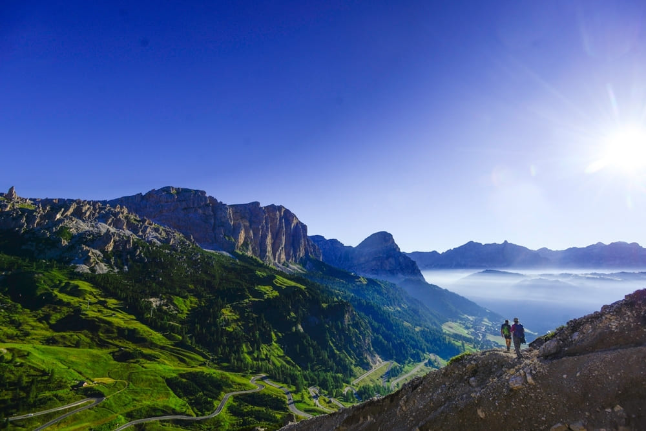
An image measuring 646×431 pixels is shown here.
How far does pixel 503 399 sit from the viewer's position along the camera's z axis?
19484mm

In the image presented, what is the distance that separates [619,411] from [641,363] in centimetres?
350

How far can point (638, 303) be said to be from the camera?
2064cm

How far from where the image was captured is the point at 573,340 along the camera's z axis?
21.8m

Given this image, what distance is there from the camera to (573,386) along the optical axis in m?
17.7

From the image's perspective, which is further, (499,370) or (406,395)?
(406,395)

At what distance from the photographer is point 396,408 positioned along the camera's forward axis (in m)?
27.2

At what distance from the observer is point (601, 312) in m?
23.0

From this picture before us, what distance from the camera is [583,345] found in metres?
20.9

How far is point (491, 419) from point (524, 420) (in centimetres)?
186

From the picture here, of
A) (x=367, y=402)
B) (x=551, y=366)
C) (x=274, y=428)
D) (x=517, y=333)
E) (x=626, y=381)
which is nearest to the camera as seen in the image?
(x=626, y=381)

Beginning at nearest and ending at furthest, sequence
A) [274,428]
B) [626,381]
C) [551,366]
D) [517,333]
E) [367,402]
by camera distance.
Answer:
[626,381], [551,366], [517,333], [367,402], [274,428]

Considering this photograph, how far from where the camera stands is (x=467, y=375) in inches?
995

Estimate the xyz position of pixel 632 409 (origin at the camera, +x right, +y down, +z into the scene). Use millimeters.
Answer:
(15056, 9471, 15023)

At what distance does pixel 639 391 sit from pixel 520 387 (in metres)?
5.52

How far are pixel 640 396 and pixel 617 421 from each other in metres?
1.88

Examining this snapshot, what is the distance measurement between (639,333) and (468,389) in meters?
11.3

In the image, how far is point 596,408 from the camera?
53.0 ft

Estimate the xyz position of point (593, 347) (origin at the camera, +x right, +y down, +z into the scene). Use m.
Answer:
(17.86, 8.73, 20.33)

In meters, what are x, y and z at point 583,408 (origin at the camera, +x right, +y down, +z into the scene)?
(14.00, 10.37, 16.61)

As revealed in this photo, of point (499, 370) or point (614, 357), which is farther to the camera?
point (499, 370)

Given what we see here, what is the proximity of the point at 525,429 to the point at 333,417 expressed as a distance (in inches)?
891
